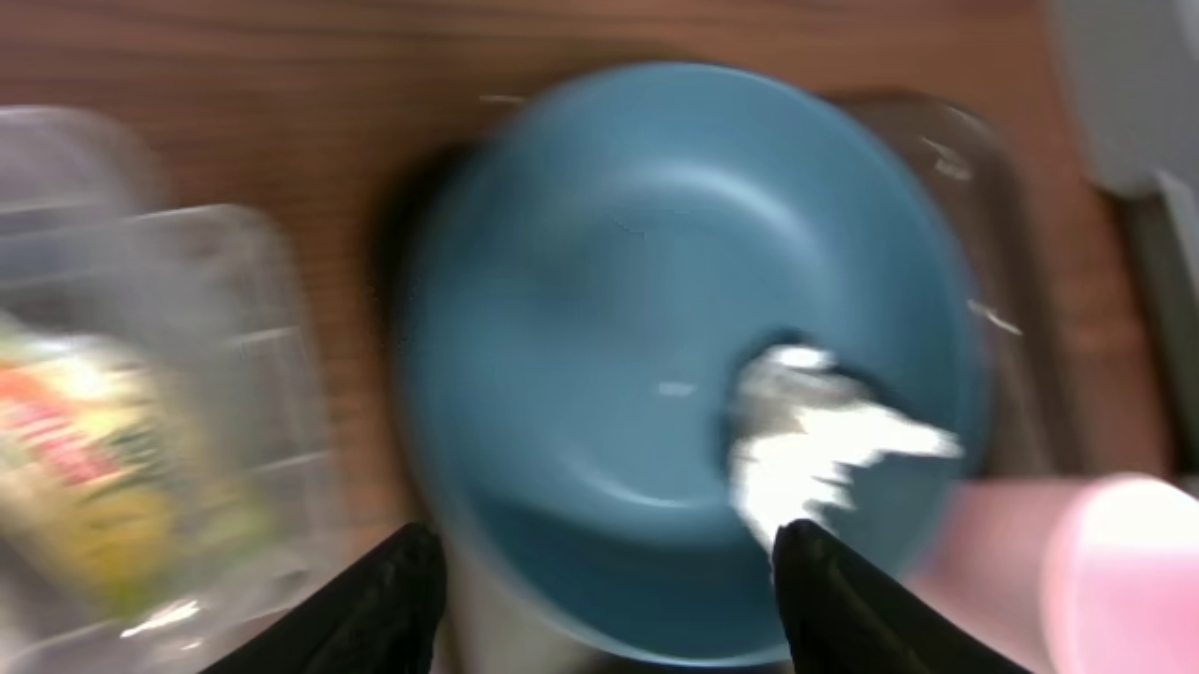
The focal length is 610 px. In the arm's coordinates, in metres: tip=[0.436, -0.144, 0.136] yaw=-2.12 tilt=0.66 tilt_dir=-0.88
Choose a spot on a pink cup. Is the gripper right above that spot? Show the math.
Pink cup: at (1059, 571)
Spot straight below the gripper: (514, 489)
Gap right in the picture: about 0.159 m
Gap up in the picture: about -0.022 m
Picture right, in the arm's axes = (cos(yaw), sin(yaw)) = (cos(-2.12), sin(-2.12)) = (-0.522, -0.853)
Picture up, in the arm's axes = (-sin(yaw), cos(yaw)) = (0.853, -0.522)
Move = gap right * picture right + gap up * picture up = 0.159 * (-0.522, -0.853) + (-0.022) * (0.853, -0.522) = (-0.102, -0.124) m
New position = tip + move = (0.436, -0.144) + (-0.102, -0.124) = (0.334, -0.268) m
Distance to move = sqrt((-0.102)^2 + (-0.124)^2) = 0.161 m
Lined up (within 0.02 m)? 0.161 >= 0.02, so no
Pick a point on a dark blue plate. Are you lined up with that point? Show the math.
Dark blue plate: at (684, 221)
Spot straight below the gripper: (514, 489)
Gap right in the picture: about 0.069 m
Gap up in the picture: about 0.108 m
Picture right, in the arm's axes = (cos(yaw), sin(yaw)) = (cos(-2.12), sin(-2.12)) = (-0.522, -0.853)
Picture up, in the arm's axes = (-sin(yaw), cos(yaw)) = (0.853, -0.522)
Move = gap right * picture right + gap up * picture up = 0.069 * (-0.522, -0.853) + 0.108 * (0.853, -0.522) = (0.056, -0.115) m
New position = tip + move = (0.436, -0.144) + (0.056, -0.115) = (0.492, -0.259) m
Distance to move = sqrt(0.056^2 + (-0.115)^2) = 0.128 m
Lined up (within 0.02 m)? 0.128 >= 0.02, so no
